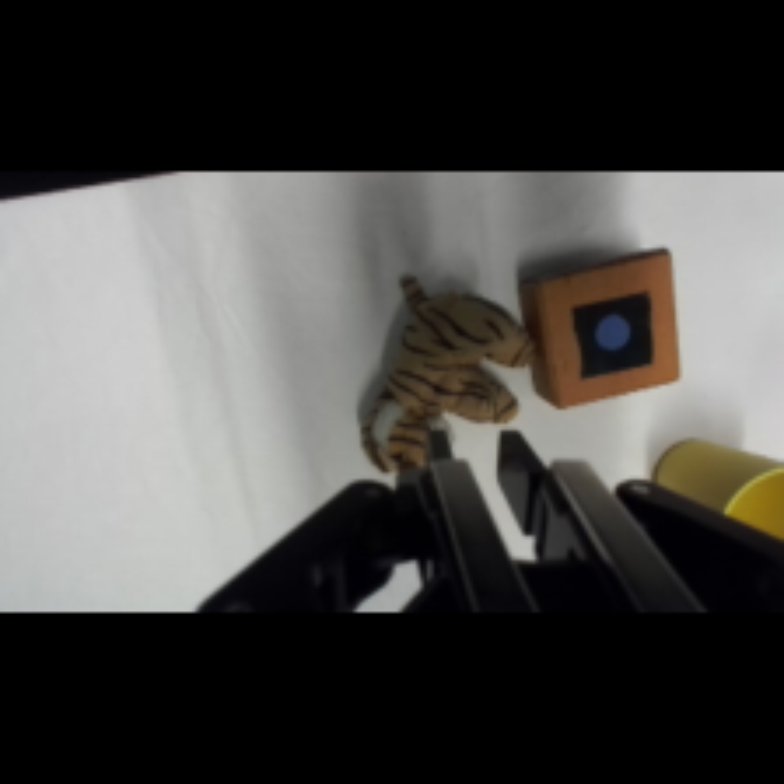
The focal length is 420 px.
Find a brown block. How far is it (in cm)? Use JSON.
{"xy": [575, 323], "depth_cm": 27.8}
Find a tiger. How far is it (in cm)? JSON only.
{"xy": [435, 372], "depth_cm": 26.7}
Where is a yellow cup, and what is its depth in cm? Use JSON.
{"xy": [740, 481], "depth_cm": 26.9}
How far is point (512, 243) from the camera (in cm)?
30.1
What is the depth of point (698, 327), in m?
0.32
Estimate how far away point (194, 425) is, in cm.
31.8
